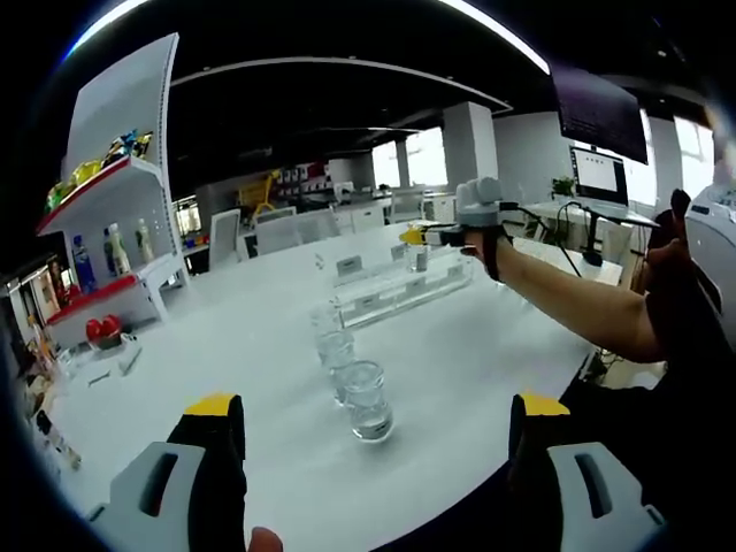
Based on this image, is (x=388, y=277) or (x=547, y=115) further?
(x=547, y=115)

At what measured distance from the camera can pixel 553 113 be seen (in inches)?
116.70

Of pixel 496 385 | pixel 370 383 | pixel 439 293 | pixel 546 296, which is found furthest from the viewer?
pixel 439 293

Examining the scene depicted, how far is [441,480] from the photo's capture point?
0.165m

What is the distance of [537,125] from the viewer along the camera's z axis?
11.138 ft

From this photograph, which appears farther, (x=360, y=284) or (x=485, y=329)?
(x=360, y=284)

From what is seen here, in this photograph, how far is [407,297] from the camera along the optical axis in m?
0.490

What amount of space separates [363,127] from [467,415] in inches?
230.17

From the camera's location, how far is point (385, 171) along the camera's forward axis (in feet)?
18.334

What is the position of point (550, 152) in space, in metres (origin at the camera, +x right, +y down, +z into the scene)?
(3.469, -2.554, 3.417)

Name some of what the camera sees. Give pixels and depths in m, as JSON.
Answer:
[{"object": "rack", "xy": [397, 290], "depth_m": 0.479}, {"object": "white round table", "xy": [230, 345], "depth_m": 0.411}]

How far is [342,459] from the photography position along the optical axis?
20.0 cm

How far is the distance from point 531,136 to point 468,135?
153.9 centimetres

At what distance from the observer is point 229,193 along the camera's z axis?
4.525 m

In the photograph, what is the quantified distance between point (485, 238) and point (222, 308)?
2.148 feet

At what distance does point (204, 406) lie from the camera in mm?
75

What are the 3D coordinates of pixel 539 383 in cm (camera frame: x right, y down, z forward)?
(21.6, 13.6, 24.7)

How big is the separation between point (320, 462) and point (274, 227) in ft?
3.903
